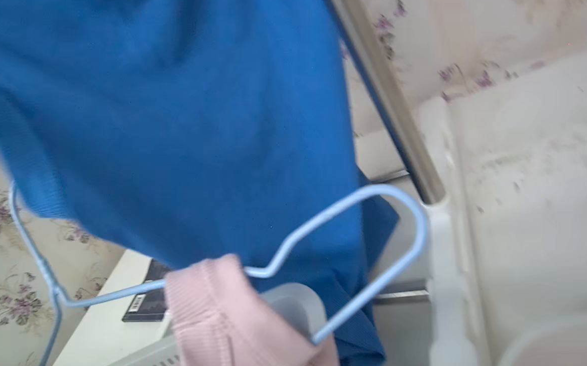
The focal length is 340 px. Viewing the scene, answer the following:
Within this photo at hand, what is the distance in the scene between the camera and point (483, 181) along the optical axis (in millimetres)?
400

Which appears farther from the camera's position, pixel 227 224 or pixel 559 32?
pixel 559 32

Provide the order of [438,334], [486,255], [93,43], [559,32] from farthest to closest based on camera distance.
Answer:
[559,32]
[486,255]
[438,334]
[93,43]

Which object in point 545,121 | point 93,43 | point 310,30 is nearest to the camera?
point 93,43

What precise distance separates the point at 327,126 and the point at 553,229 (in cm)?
21.5

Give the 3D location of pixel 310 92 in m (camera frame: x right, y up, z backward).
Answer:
(0.013, 0.076, -0.309)

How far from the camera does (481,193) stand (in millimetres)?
389

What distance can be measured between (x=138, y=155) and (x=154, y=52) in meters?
0.076

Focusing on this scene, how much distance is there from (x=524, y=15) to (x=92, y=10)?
52.3cm

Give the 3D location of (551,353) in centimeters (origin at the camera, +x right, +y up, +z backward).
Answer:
(15.1, -9.5, -21.6)

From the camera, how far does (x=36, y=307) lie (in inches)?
27.81

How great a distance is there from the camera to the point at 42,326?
0.706 m

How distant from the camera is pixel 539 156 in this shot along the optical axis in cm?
38.6

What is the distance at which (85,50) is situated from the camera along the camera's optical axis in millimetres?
231

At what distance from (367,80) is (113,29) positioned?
194 mm

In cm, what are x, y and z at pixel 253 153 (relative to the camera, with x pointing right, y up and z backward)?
(-3.7, 2.4, -30.0)

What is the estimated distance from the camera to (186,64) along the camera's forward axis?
272 mm

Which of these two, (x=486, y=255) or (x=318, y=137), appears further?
(x=486, y=255)

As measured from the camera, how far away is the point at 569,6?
47.7cm

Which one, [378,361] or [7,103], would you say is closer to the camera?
[7,103]

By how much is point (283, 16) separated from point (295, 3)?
0.013 metres

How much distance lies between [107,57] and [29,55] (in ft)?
0.161

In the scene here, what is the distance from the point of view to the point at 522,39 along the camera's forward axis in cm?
50.9
